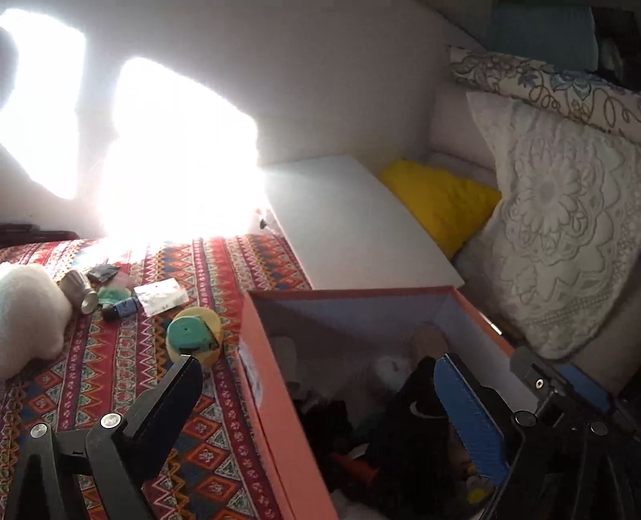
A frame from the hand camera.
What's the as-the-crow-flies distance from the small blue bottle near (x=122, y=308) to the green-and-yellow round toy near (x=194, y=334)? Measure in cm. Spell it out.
Fourteen centimetres
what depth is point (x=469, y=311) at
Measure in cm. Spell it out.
Thirty-nine centimetres
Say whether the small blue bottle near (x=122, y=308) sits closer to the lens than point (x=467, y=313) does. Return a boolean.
True
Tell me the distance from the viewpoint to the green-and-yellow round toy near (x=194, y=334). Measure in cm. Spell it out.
Twenty-nine centimetres
